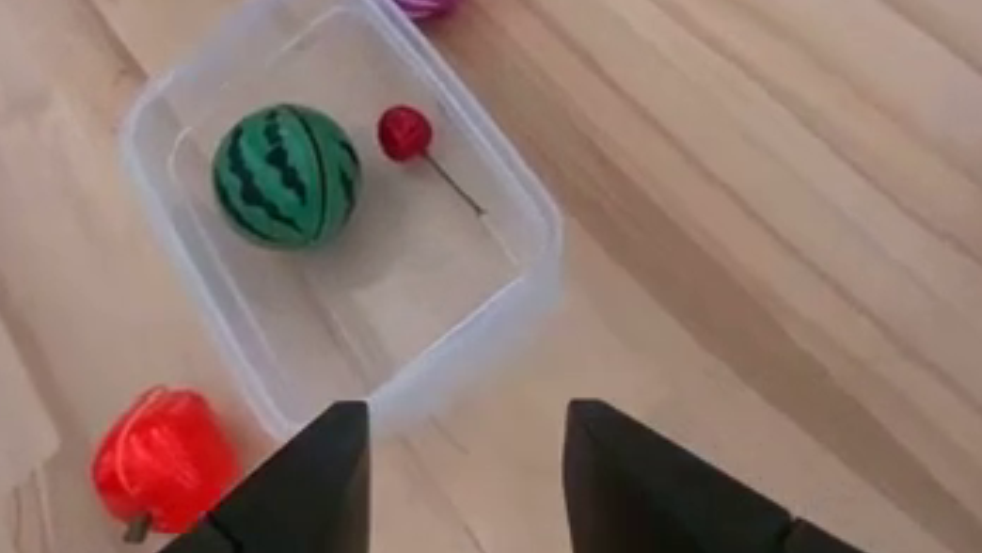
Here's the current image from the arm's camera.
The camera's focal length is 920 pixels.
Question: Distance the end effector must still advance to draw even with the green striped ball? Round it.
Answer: Approximately 26 cm

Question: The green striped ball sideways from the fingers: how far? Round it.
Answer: Left 6 cm

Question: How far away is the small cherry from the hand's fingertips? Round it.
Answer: Approximately 30 cm

